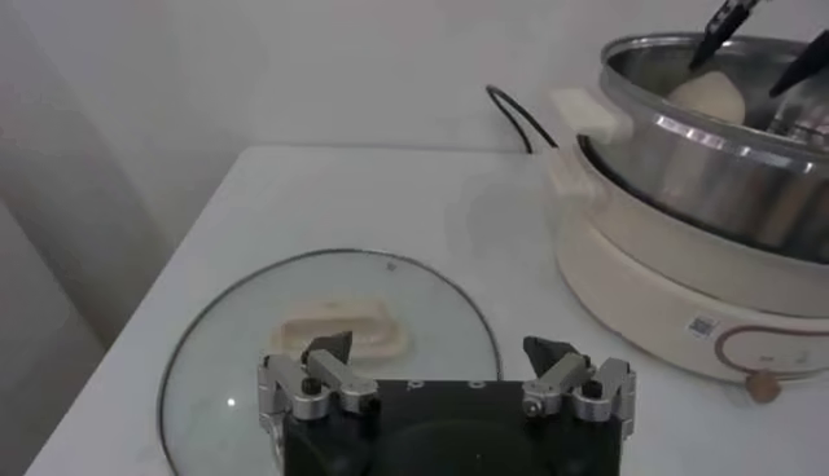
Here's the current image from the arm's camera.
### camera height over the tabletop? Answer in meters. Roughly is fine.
0.33

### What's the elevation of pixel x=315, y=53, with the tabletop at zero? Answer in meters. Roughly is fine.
0.14

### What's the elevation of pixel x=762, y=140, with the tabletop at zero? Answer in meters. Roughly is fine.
0.22

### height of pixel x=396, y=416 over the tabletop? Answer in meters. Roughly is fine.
0.21

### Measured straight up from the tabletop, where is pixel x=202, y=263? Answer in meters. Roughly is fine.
0.00

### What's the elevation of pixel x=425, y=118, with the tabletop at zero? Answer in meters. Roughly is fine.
0.05

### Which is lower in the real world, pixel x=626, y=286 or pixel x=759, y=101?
pixel x=626, y=286

